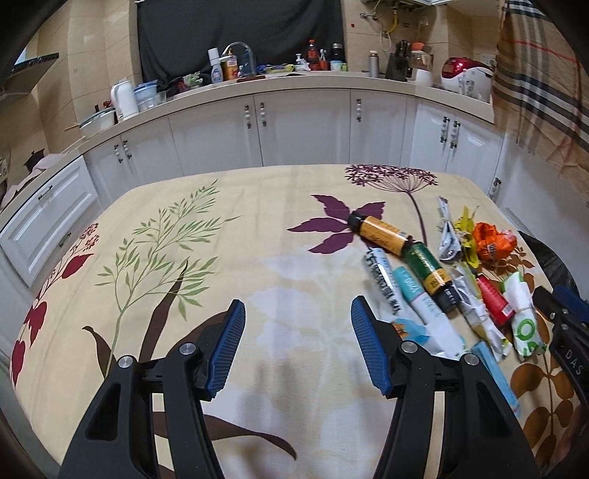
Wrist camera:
1. closest to cam between the spot at pixel (459, 253) and the spot at pixel (193, 144)?
The spot at pixel (459, 253).
2. How far off is the spot at pixel (344, 315) from whoever took this picture?
Around 169mm.
3. Compute the depth of the spot at pixel (401, 383) in camera coordinates.
Around 61mm.
4. Distance from the spot at pixel (401, 383) to the spot at pixel (459, 253)?
Around 181mm.
5. Is the spot at pixel (359, 329) nearer to the point the photo was taken from than the spot at pixel (454, 177)?
Yes.
